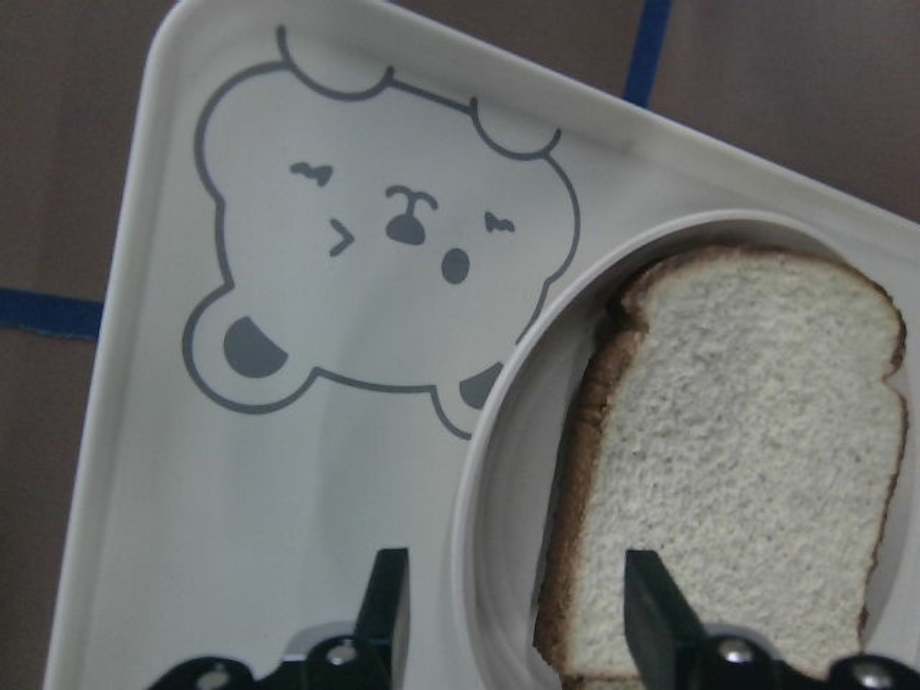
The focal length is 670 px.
- the bread lateral side vs the fingertips: Right
- Gripper-view vertical move to the bread: Up
- approach-axis distance from fingertips to the bread: 0.051 m
